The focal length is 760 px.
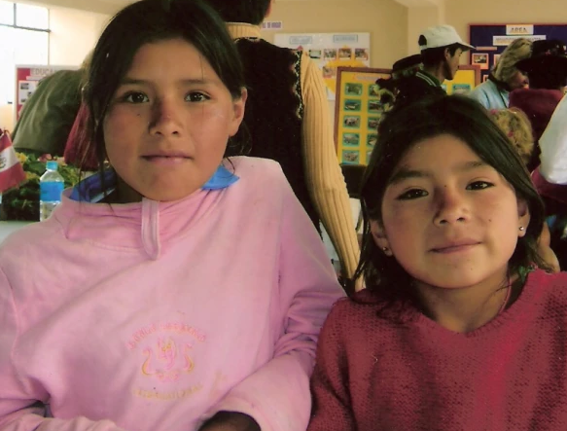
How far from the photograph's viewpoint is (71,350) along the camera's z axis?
0.83 metres

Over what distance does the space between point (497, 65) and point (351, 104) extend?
1869mm

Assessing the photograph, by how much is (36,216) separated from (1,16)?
31.3 ft

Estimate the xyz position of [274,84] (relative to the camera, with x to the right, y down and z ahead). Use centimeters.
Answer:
(-2, -31, 176)

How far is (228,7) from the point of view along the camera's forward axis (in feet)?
6.05

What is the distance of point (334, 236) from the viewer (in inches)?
69.1

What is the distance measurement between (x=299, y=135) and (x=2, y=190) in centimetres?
112

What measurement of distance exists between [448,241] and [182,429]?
35 centimetres

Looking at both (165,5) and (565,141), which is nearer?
(165,5)

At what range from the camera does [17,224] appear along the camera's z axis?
8.16ft

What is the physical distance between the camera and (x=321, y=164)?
1767 millimetres

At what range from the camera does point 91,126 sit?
93cm

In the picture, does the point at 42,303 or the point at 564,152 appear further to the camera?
the point at 564,152

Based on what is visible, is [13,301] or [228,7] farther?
[228,7]

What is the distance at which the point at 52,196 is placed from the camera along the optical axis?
2.29 meters

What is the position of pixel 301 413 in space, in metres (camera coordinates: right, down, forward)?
(0.02, 0.22, 0.84)

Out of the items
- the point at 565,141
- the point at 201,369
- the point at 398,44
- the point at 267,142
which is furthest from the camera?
the point at 398,44

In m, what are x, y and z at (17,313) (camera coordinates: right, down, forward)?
(-0.29, 0.11, 0.83)

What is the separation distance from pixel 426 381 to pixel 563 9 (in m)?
9.75

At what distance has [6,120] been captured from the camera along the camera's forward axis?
10826 mm

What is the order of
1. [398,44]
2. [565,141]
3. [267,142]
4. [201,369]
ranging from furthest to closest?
[398,44], [565,141], [267,142], [201,369]

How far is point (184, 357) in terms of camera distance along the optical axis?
826mm

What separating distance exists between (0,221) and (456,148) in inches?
78.7
